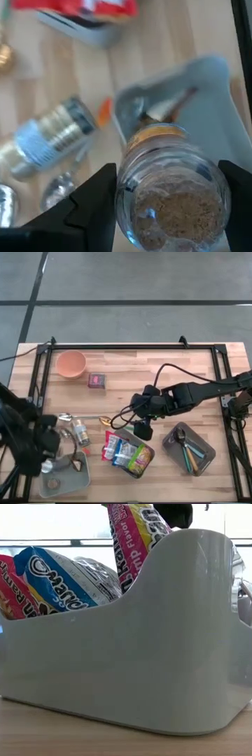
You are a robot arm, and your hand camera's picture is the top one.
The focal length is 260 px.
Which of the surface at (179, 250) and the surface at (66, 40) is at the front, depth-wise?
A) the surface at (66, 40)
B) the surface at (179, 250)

B) the surface at (179, 250)

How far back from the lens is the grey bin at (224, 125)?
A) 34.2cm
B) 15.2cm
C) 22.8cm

A) 34.2cm

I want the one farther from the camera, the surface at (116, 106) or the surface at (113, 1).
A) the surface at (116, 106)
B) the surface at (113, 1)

A) the surface at (116, 106)

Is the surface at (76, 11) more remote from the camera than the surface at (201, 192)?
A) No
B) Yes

B) Yes

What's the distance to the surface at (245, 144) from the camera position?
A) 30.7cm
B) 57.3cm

A) 30.7cm

